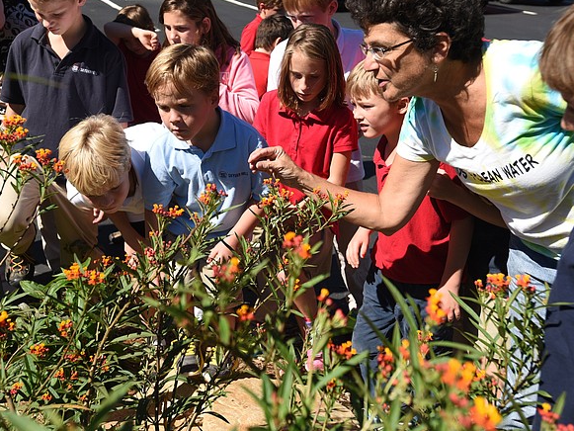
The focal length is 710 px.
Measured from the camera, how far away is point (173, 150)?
3115 mm

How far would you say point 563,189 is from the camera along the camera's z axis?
1996mm

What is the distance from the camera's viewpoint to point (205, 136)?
313cm

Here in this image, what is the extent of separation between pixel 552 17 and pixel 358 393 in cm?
1533

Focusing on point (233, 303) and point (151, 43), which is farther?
point (151, 43)

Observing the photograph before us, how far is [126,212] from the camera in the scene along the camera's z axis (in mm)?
3379

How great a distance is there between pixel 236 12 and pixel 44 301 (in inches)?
562

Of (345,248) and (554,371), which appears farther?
(345,248)

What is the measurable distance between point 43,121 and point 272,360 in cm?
270

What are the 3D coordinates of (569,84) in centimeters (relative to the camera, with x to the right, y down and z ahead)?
(51, -23, 125)

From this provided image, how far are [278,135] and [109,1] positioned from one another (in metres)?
14.1

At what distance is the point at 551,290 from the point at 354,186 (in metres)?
2.47

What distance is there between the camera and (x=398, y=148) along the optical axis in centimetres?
234

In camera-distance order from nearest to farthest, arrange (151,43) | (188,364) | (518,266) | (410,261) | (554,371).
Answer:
1. (554,371)
2. (518,266)
3. (410,261)
4. (188,364)
5. (151,43)

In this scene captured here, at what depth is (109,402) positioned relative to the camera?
100 centimetres

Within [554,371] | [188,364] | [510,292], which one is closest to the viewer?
[554,371]

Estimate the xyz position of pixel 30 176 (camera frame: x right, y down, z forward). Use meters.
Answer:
(-0.72, -0.11, 1.99)

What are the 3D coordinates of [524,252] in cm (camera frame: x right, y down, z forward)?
(78, 12, 230)

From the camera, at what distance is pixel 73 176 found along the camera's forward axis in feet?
9.45

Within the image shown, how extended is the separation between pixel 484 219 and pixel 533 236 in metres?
0.42

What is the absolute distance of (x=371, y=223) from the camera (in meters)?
2.39

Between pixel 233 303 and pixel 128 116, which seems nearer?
pixel 233 303

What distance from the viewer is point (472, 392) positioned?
4.74 ft
